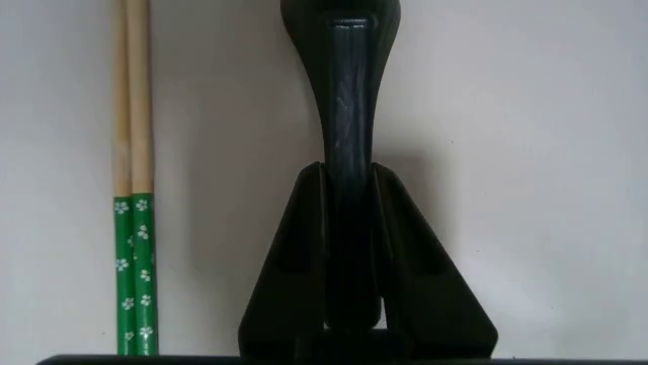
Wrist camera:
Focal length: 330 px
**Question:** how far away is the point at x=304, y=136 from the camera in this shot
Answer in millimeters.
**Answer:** 160 millimeters.

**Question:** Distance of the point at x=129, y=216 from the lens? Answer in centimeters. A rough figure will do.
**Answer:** 16 centimeters.

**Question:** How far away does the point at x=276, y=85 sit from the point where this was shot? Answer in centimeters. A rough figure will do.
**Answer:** 16 centimeters.

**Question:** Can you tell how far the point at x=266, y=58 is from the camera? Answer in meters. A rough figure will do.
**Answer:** 0.16 meters.

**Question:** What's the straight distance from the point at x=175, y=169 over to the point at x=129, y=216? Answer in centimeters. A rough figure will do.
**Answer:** 3 centimeters.

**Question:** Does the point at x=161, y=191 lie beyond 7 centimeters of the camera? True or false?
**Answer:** True.

